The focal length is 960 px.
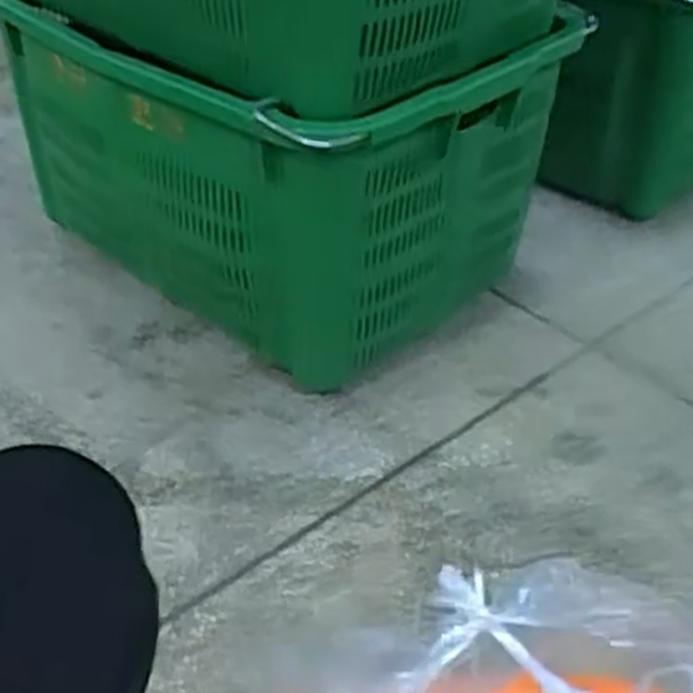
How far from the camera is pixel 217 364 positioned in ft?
3.817

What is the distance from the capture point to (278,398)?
1.133 meters

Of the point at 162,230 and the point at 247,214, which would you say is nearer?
the point at 247,214

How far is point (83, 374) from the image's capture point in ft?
3.896

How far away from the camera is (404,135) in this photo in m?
0.946

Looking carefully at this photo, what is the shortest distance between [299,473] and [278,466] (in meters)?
0.026

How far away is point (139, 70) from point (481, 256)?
473 millimetres

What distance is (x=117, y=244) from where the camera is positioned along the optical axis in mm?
1283

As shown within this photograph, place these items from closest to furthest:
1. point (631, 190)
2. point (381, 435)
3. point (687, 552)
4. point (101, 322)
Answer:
1. point (687, 552)
2. point (381, 435)
3. point (101, 322)
4. point (631, 190)

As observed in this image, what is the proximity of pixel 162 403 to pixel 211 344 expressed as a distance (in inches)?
4.63

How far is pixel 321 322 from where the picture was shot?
3.625 feet

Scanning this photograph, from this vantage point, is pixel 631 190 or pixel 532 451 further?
pixel 631 190

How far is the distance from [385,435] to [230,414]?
0.182 metres

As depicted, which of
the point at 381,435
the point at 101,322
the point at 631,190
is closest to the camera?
the point at 381,435

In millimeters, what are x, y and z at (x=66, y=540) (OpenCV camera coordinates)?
(-147, 102, 506)

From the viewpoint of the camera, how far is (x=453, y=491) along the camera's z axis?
102.2 cm

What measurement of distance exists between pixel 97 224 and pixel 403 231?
1.555ft

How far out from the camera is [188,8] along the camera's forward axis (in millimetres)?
989

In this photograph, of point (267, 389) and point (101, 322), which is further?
point (101, 322)

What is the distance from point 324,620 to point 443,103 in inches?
20.31

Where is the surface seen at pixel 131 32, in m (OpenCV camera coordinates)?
(-0.256, -0.372, 1.118)

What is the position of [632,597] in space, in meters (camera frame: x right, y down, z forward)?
(0.166, 0.146, 0.573)

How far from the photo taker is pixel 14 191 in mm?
1517
